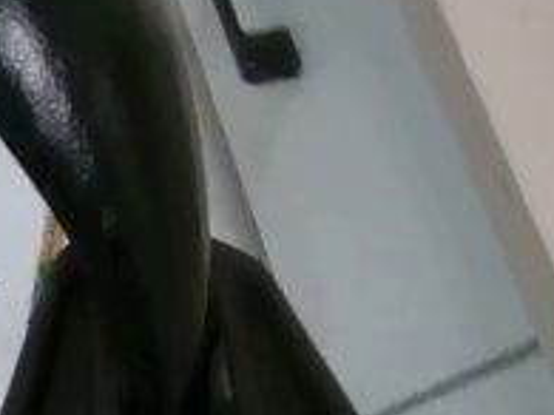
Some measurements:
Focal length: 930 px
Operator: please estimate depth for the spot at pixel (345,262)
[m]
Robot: 0.404 meters
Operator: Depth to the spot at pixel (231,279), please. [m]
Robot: 0.110 meters
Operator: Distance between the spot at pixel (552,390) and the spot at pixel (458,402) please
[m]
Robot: 0.064 meters
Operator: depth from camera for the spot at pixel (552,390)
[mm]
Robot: 275 millimeters
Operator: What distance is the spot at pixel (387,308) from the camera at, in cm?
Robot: 37.5 centimeters
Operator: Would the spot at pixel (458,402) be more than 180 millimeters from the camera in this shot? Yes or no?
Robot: yes
